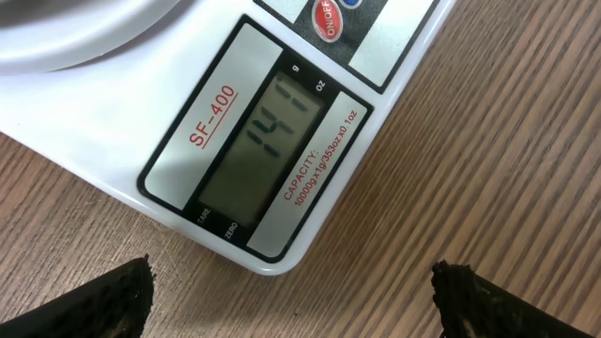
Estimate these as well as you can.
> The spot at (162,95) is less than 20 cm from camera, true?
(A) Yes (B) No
A
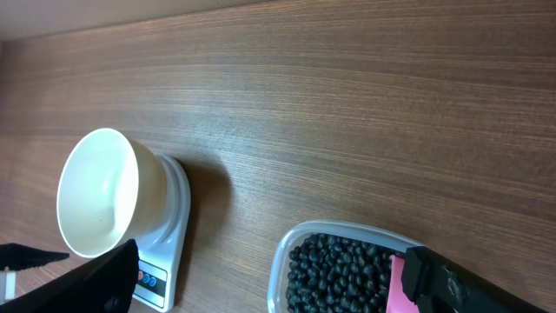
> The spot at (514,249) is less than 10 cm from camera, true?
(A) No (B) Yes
A
